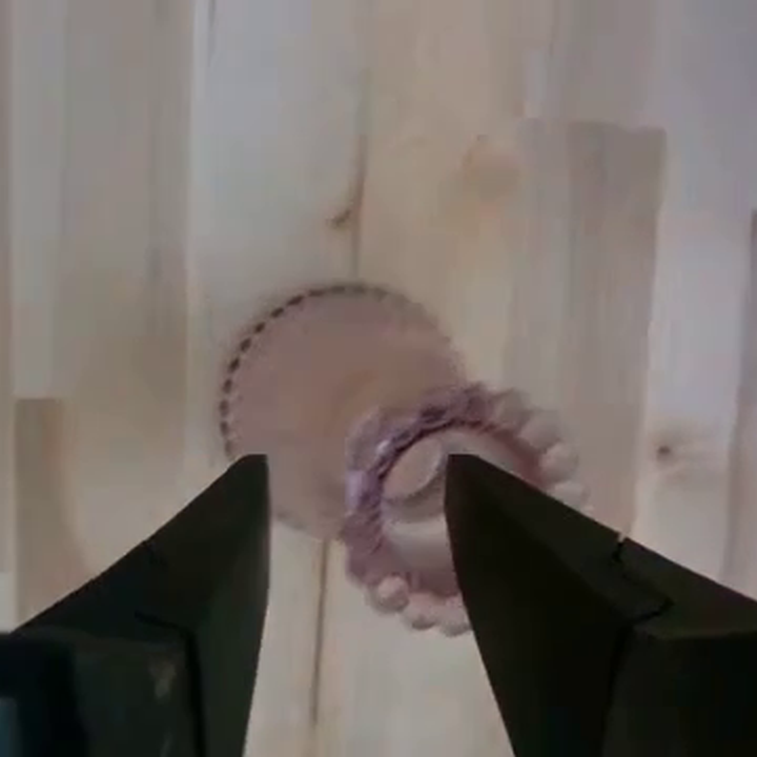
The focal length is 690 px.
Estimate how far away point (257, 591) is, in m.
0.09
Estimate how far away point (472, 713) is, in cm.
20.0
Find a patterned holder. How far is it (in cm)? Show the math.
Pixel: (350, 400)
Edge pixels: (310, 531), (459, 365)
Span in the image = sqrt((459 - 310)**2 + (531 - 365)**2) = 223 px
Actual span ~ 6.0 cm
Depth = focal length * actual span / span in the image = 690 * 6.0 / 223 = 18.6 cm
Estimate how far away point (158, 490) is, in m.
0.18
